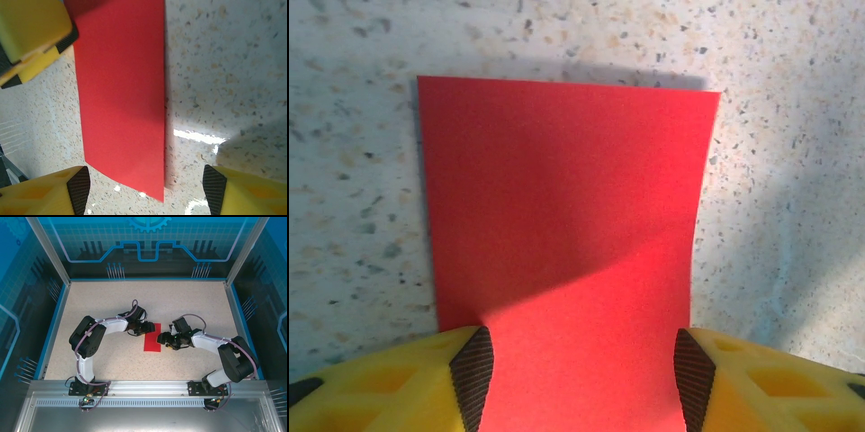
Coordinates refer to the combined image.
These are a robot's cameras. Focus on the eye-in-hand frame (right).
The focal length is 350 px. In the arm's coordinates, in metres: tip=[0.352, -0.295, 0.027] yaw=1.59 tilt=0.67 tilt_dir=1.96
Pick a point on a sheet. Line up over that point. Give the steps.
Sheet: at (559, 207)
Going straight down, the gripper lands at: (553, 320)
Error right in the picture ≈ 0.003 m
Error up in the picture ≈ 0.035 m
Picture right, in the arm's axes = (cos(yaw), sin(yaw)) = (cos(1.59), sin(1.59)) = (-0.019, 1.000)
Picture up, in the arm's axes = (-sin(yaw), cos(yaw)) = (-1.000, -0.019)
Move = error right × picture right + error up × picture up = 0.003 × (-0.019, 1.000) + 0.035 × (-1.000, -0.019) = (-0.035, 0.002) m
Goal = tip + move = (0.352, -0.295) + (-0.035, 0.002) = (0.317, -0.293) m
Distance to move = √((-0.035)² + 0.002²) = 0.035 m
Lined up before the move (within 0.02 m)? 0.035 ≥ 0.02, so no
